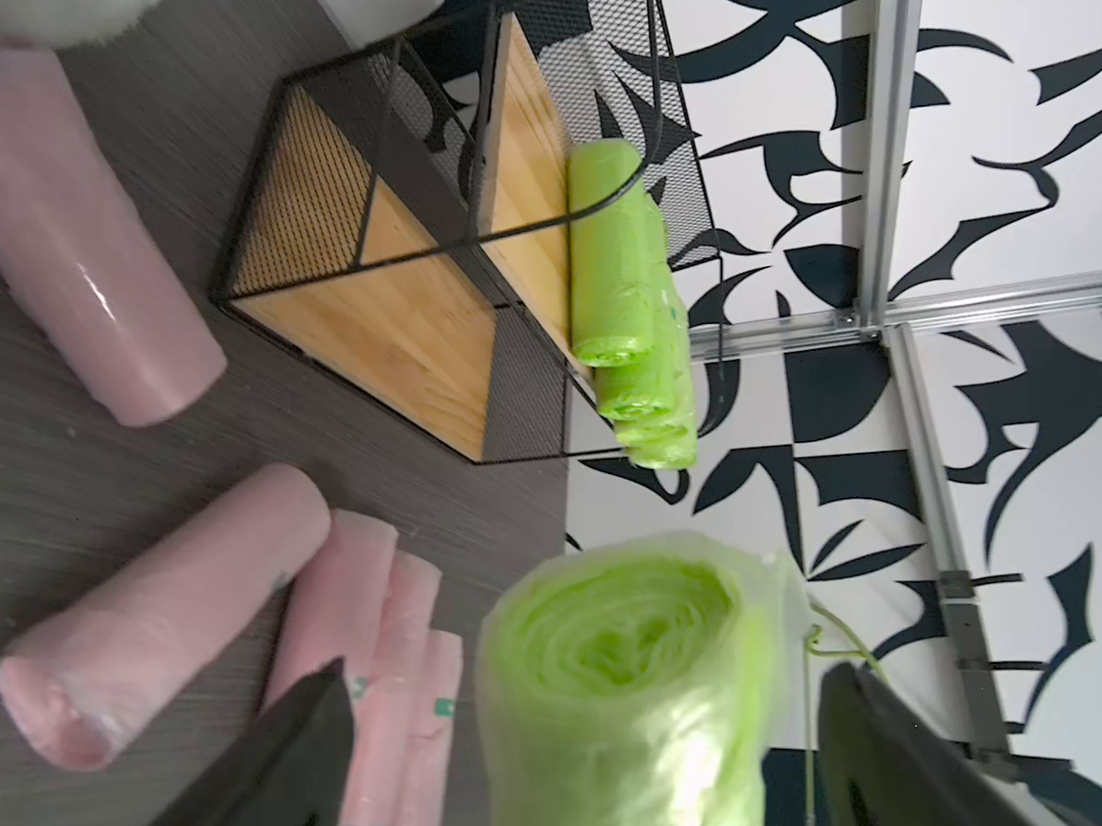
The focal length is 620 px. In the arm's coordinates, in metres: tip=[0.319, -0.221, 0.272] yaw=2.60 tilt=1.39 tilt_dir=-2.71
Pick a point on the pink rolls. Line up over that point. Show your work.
Pink rolls: at (163, 622)
Where the gripper would land: left of the picture
Gap right in the picture ≈ 0.100 m
Gap up in the picture ≈ 0.028 m
Picture right, in the arm's axes = (cos(yaw), sin(yaw)) = (cos(2.60), sin(2.60)) = (-0.857, 0.516)
Picture up, in the arm's axes = (-sin(yaw), cos(yaw)) = (-0.516, -0.857)
Move = gap right * picture right + gap up * picture up = 0.100 * (-0.857, 0.516) + 0.028 * (-0.516, -0.857) = (-0.100, 0.028) m
Target = tip + move = (0.319, -0.221) + (-0.100, 0.028) = (0.219, -0.193) m
Distance to move = sqrt((-0.100)^2 + 0.028^2) = 0.104 m
Lined up before the move (within 0.02 m)? 0.104 >= 0.02, so no
